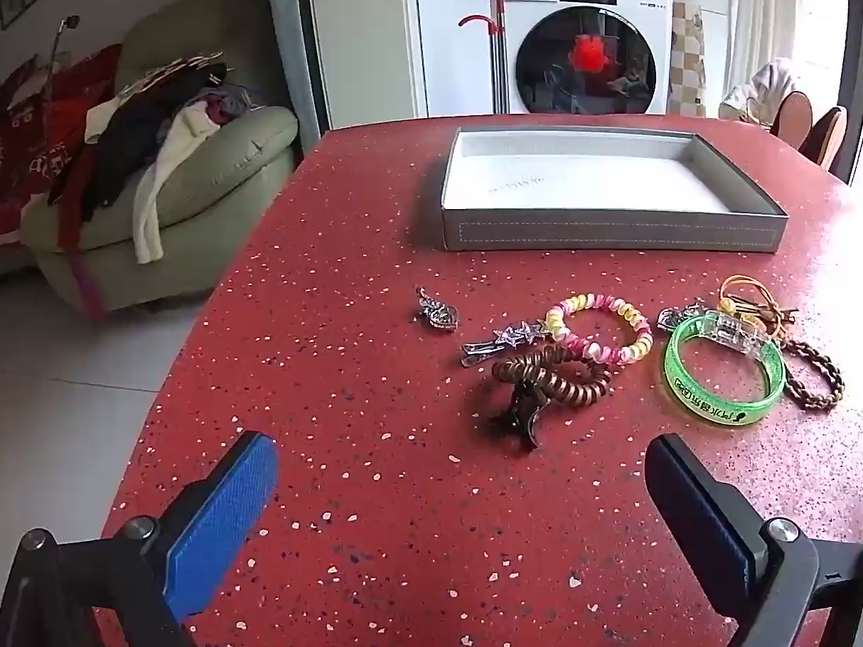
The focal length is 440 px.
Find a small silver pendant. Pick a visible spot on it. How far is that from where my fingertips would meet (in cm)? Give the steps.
Where the fingertips would meet: pixel (458, 422), depth ≈ 13.1 cm
Small silver pendant: pixel (440, 314), depth ≈ 26.9 cm
Forward = object depth − fingertip depth = 26.9 − 13.1 = 13.8 cm
Right of the fingertips ≈ -1.1 cm
Down from the fingertips ≈ -3.1 cm
Distance = √(forward² + right² + down²) = √(13.8² + (-1.1)² + (-3.1)²) = 14.2 cm
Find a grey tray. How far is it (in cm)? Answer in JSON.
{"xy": [515, 186], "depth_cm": 40.5}
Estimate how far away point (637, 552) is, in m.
0.15
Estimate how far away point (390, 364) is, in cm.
24.7
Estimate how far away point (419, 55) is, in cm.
120.0
